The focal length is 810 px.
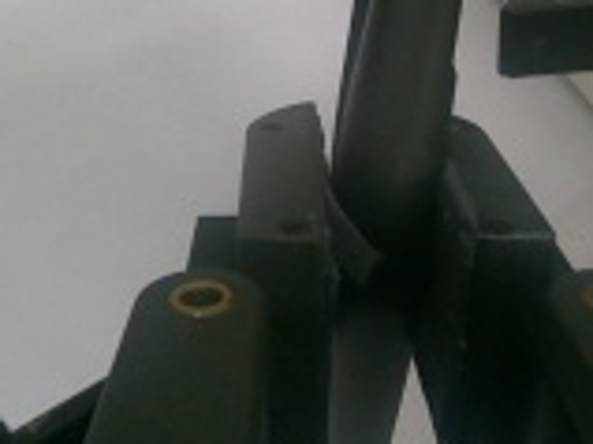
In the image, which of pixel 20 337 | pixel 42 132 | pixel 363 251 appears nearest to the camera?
pixel 363 251

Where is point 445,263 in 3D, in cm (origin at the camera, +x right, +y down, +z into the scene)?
(1.6, 0.4, 9.1)

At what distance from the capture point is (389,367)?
10.7 cm

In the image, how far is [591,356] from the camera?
68 millimetres

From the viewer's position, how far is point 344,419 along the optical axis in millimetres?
116

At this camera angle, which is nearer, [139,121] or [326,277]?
[326,277]

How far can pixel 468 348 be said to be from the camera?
84 millimetres

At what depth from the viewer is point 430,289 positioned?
96 millimetres

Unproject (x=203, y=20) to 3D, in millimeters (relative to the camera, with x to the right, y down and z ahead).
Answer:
(-36, -77, 303)

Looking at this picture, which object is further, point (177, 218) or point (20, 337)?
point (177, 218)

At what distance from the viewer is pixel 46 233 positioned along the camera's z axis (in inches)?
10.01

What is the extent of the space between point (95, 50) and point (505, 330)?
23.1 cm

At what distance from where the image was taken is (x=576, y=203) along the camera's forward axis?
1.091 feet

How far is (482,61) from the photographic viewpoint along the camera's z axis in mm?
343

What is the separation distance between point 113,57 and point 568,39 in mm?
161

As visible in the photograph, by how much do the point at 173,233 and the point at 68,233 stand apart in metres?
0.034

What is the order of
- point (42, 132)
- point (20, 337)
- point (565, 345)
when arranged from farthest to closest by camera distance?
point (42, 132), point (20, 337), point (565, 345)

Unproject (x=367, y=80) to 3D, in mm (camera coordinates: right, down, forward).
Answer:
(9, -17, 98)

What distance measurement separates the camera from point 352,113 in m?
0.098

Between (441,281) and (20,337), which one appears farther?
(20,337)

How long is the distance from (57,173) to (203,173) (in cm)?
4.9

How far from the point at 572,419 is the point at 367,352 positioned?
3.5cm
